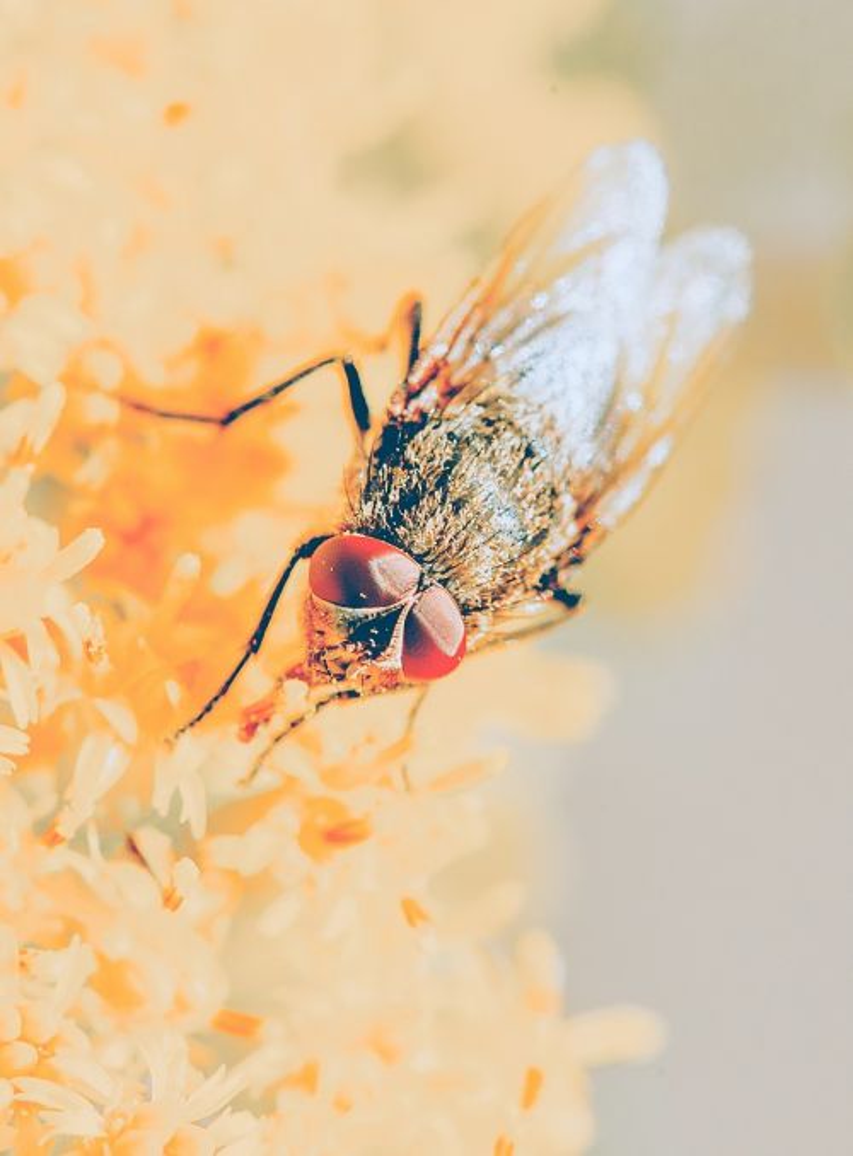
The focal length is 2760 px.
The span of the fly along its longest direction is 0.5 inches.
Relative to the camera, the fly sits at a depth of 1.7 inches.
